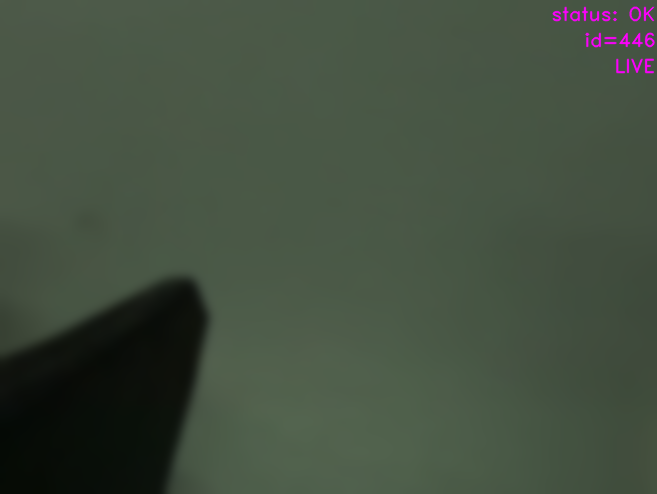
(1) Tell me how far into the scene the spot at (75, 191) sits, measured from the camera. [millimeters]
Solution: It's about 495 millimeters away.
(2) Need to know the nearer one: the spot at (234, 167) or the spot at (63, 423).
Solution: The spot at (63, 423) is in front.
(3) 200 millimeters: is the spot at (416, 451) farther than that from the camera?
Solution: Yep.
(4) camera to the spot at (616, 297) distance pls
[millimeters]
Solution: I'd say 412 millimeters.
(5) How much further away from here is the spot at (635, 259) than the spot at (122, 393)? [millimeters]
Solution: By about 292 millimeters.
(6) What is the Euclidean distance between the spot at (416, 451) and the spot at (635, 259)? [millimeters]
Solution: Somewhere around 149 millimeters.
